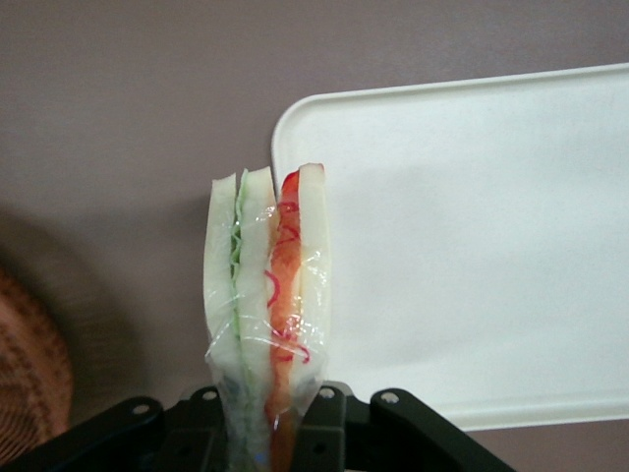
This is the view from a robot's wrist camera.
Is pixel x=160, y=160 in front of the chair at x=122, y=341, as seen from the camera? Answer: I don't see any chair in this image.
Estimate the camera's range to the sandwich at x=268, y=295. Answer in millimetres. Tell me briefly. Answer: Depth: 127 mm.
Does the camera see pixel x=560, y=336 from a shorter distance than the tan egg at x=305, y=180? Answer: The camera can't see the tan egg from here.
